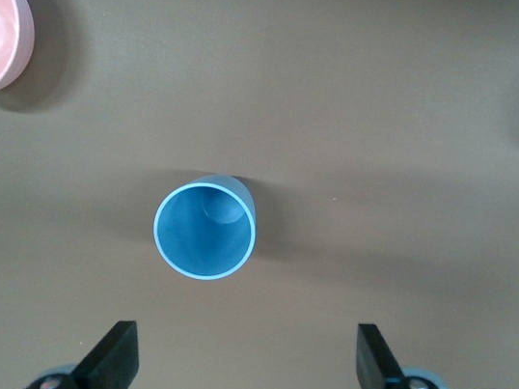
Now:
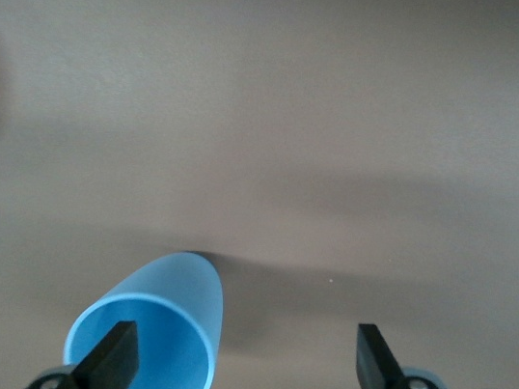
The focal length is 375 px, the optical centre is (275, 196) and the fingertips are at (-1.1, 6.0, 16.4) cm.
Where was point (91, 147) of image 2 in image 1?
[152, 95]
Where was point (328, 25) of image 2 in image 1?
[332, 0]
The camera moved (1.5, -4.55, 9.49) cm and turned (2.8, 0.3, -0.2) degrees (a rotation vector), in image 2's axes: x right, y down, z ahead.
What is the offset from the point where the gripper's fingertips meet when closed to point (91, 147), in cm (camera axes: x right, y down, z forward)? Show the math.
In image 1: (152, 95)
Lens distortion: small
Corrected for the turn = (152, 95) rotated by (-2.8, -0.3, 0.2) degrees = (152, 114)
Disparity in x = 152 - 91 = 61 px
Pixels from centre = 152 - 275 = -123 px
Depth = (focal length × move right - pixels from centre × move ahead) / disparity = (375 × 1.5 - (-123) × 9.49) / 61 = (562.5 - (-1167.27)) / 61 = 1729.77 / 61 = 28.4 cm
Right of the camera ≈ -14.1 cm
Down from the camera ≈ -3.8 cm
From the fingertips = (right, down, depth) - fingertips = (-14.1, -3.8, 28.4) - (-1.1, 6.0, 16.4) = (-13.0, -9.8, 12.0) cm
Between the fingers? no
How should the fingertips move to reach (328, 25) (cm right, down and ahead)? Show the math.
In image 1: (332, 0)
Lens distortion: small
Corrected for the turn = (332, 0) rotated by (-2.8, -0.3, 0.2) degrees = (329, 23)
Disparity in y = 23 - 25 = -2 px, too small to triangulate
Depth ≈ 26.3 cm
Right of the camera = (x - centre x) × depth / focal length = (328 - 275) × 26.3 / 375 = 3.7 cm
Down from the camera = (y - centre y) × depth / focal length = (25 - 196) × 26.3 / 375 = -12.0 cm
From the fingertips = (right, down, depth) - fingertips = (3.7, -12.0, 26.3) - (-1.1, 6.0, 16.4) = (4.8, -18.0, 9.9) cm
Between the fingers? no
